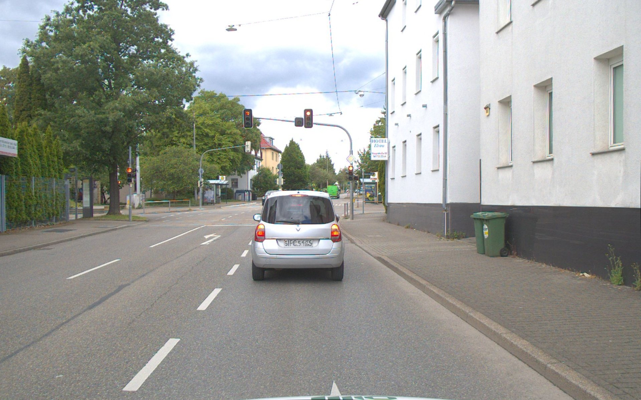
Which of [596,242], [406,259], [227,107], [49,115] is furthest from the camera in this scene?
[227,107]

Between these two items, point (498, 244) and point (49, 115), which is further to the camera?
point (49, 115)

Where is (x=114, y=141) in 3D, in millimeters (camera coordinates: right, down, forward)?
(-12883, -3241, 32878)

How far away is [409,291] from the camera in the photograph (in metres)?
8.71

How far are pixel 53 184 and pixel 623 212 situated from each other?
24515 millimetres

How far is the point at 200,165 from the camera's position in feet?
197

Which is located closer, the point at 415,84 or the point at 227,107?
the point at 415,84

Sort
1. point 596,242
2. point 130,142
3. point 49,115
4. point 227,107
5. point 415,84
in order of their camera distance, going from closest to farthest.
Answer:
1. point 596,242
2. point 415,84
3. point 49,115
4. point 130,142
5. point 227,107

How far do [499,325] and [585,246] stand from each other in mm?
4099

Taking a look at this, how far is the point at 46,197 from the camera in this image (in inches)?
963

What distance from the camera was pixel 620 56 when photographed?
28.2 ft

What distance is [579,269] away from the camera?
9302mm

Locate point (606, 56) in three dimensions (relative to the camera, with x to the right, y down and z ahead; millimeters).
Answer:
(4535, -2162, 8697)

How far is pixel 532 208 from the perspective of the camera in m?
11.0

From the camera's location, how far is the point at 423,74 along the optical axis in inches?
782

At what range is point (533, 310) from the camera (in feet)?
21.5

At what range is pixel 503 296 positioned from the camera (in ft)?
24.8

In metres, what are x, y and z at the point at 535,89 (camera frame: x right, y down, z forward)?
(4.24, -2.07, 10.91)

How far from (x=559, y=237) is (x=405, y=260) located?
10.2 feet

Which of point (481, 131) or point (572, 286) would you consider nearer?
point (572, 286)

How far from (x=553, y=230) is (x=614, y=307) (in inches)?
148

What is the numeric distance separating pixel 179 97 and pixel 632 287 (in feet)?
101

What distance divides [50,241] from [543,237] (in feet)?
51.5
